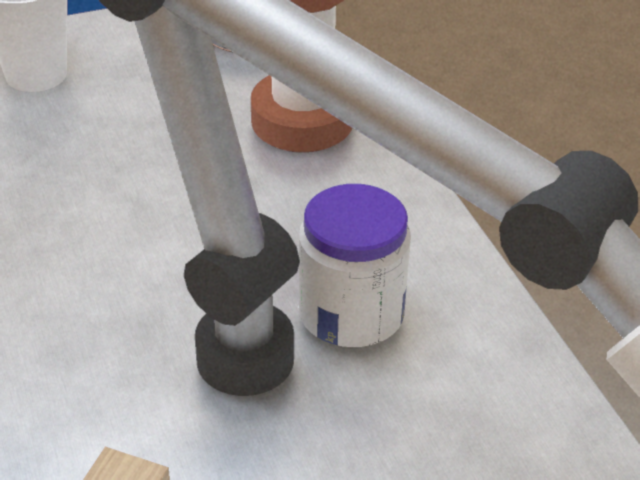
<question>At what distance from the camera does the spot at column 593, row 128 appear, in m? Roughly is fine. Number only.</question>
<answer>2.55</answer>
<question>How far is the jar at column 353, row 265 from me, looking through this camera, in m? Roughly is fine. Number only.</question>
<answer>0.87</answer>
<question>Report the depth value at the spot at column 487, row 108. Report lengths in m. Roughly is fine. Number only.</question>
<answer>2.60</answer>
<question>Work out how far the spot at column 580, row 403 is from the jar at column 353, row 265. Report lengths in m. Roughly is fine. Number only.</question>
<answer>0.20</answer>
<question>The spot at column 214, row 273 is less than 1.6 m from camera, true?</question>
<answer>yes</answer>
